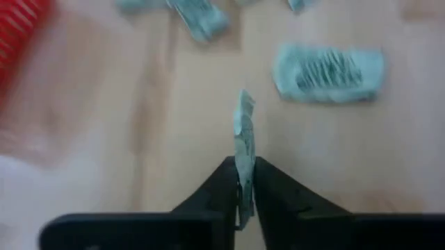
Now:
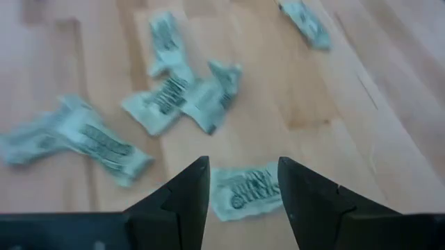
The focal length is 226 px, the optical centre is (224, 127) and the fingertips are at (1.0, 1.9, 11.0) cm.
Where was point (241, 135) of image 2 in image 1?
[332, 18]
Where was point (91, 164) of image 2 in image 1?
[175, 19]
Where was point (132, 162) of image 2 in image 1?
[208, 17]
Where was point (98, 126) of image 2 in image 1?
out of view
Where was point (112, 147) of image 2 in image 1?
[195, 2]
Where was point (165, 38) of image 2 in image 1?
out of view
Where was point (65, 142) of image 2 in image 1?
out of view
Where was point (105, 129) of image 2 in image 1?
out of view
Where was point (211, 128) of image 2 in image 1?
[298, 4]
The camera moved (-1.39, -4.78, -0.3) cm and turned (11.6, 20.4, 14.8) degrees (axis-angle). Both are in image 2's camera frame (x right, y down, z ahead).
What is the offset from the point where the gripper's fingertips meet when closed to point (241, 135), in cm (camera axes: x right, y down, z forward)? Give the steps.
Match in image 1: (332, 18)
Lens distortion: small
Without the rotation = (332, 18) rotated by (-11.6, -20.4, -14.8) degrees = (220, 65)
Shift in y = 65 - 135 = -70 px
Pixels from centre = 65 - 127 = -62 px
Depth = (focal length * move down - pixels from centre * move ahead) / shift = (226 * (-4.78) - (-62) * (-0.3)) / (-70) = (-1080.28 - 18.6) / (-70) = -1098.88 / (-70) = 15.7 cm
Right of the camera = (x - centre x) * depth / focal length = (241 - 224) * 15.7 / 226 = 1.2 cm
Down from the camera = (y - centre y) * depth / focal length = (135 - 127) * 15.7 / 226 = 0.6 cm
From the fingertips = (right, down, depth) - fingertips = (1.2, 0.6, 15.7) - (1.0, 1.9, 11.0) = (0.2, -1.3, 4.7) cm
Is that point where the fingertips would close? no
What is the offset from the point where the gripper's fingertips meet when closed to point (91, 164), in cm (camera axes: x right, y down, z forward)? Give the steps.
Match in image 1: (175, 19)
Lens distortion: small
Without the rotation = (175, 19) rotated by (-11.6, -20.4, -14.8) degrees = (63, 86)
Shift in y = 86 - 164 = -78 px
Pixels from centre = 86 - 127 = -41 px
Depth = (focal length * move down - pixels from centre * move ahead) / shift = (226 * (-4.78) - (-41) * (-0.3)) / (-78) = (-1080.28 - 12.3) / (-78) = -1092.58 / (-78) = 14.0 cm
Right of the camera = (x - centre x) * depth / focal length = (91 - 224) * 14.0 / 226 = -8.2 cm
Down from the camera = (y - centre y) * depth / focal length = (164 - 127) * 14.0 / 226 = 2.3 cm
From the fingertips = (right, down, depth) - fingertips = (-8.2, 2.3, 14.0) - (1.0, 1.9, 11.0) = (-9.2, 0.4, 3.0) cm
Is that point where the fingertips would close? no
